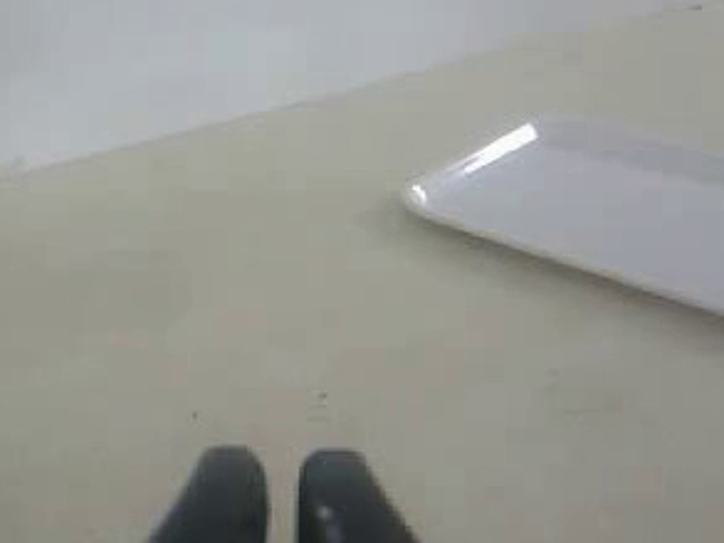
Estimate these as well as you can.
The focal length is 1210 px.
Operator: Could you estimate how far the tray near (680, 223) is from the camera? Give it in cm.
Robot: It's roughly 61.9 cm from the lens.
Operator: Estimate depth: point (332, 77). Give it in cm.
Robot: About 74.1 cm.
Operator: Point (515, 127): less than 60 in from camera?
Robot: Yes
